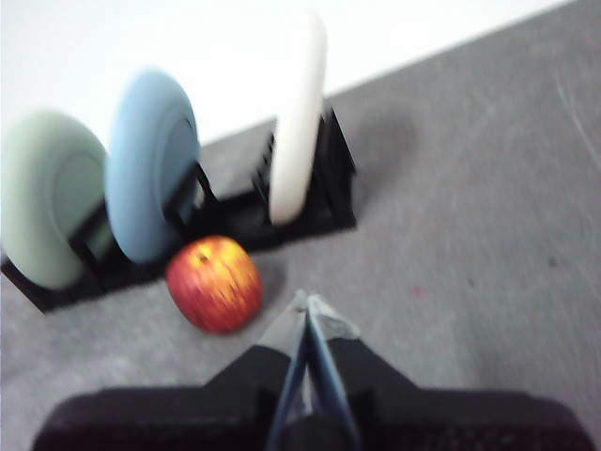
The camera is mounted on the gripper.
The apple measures 6.8 centimeters across.
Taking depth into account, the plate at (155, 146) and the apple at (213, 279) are 13.7 centimeters apart.
